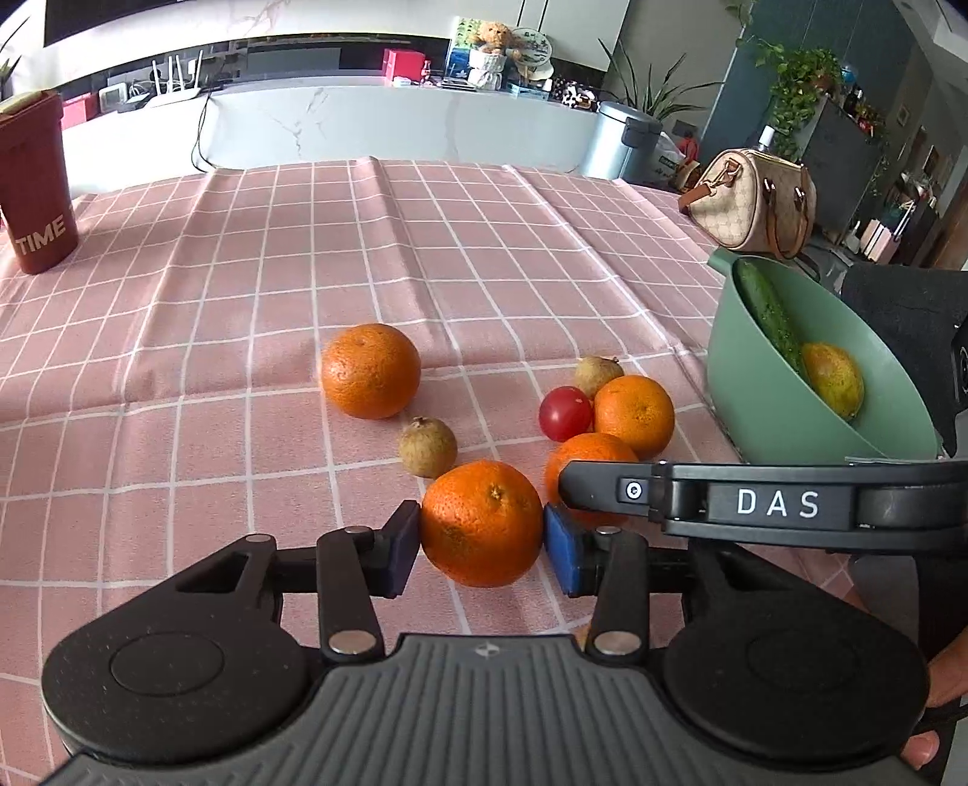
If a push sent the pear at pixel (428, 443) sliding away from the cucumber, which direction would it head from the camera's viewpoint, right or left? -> left
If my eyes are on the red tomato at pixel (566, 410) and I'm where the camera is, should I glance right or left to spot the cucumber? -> right
